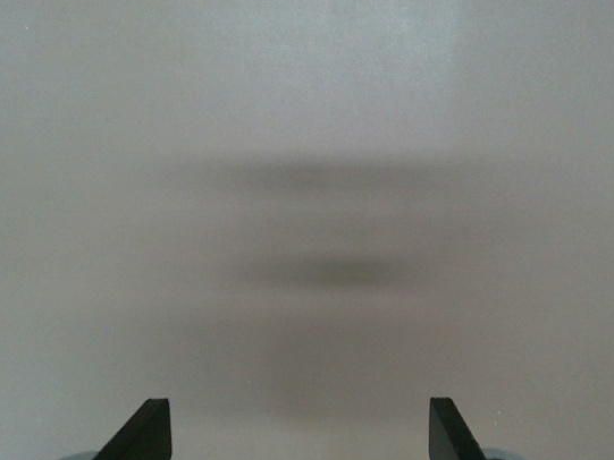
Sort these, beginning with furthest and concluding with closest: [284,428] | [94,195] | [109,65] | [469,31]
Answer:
[284,428], [94,195], [109,65], [469,31]

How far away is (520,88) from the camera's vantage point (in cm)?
38.5

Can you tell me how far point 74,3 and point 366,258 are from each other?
1.156 feet

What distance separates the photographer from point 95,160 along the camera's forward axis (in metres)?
0.44

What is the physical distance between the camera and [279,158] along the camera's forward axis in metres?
0.42

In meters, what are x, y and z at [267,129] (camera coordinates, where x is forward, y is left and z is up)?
(0.416, 0.037, 0.094)

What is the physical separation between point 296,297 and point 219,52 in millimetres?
248

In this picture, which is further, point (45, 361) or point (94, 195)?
point (45, 361)

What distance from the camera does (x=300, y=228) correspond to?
0.44 metres

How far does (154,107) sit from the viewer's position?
420 mm

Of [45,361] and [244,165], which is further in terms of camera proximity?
[45,361]

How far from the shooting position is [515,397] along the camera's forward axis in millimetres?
477

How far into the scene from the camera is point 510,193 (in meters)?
0.41

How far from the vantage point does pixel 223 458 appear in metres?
0.54

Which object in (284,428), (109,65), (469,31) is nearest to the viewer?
(469,31)

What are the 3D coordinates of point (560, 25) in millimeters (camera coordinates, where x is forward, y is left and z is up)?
(368, -217, 176)

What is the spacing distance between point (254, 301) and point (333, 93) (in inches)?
8.91

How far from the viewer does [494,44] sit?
37.7 centimetres

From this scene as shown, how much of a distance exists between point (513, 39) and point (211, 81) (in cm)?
26.9

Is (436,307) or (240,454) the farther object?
(240,454)

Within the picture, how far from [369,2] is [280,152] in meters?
0.15

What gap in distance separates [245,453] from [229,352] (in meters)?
0.14

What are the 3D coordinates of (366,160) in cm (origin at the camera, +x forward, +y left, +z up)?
(41.6, -5.6, 6.6)
